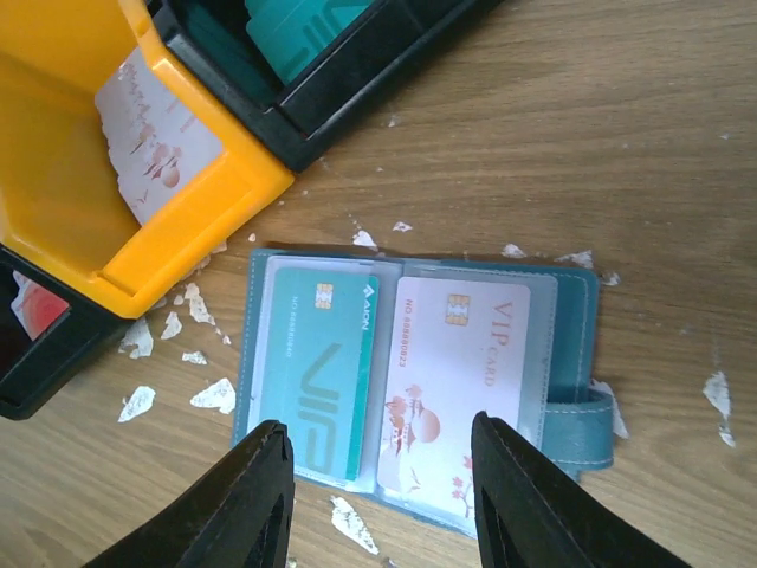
The horizontal direction the card holder at (369,354) must move in the image to reach the strap at (576,440) is right.
In this photo, the way the strap at (576,440) must go, left or right, to reach the green credit card at (316,375) is left.
